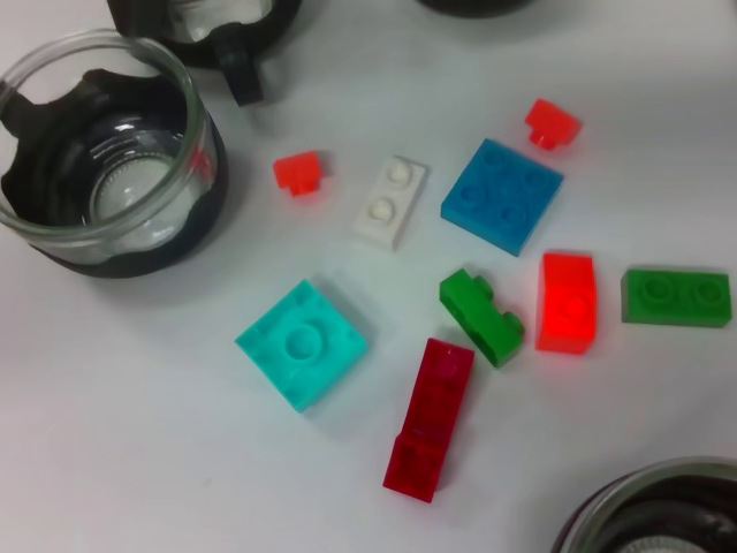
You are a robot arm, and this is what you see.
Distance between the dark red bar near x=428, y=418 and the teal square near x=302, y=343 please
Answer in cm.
4.8 cm
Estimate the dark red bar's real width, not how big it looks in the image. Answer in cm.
1.5 cm
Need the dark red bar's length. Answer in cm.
4.8 cm
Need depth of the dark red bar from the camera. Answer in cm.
21.5 cm
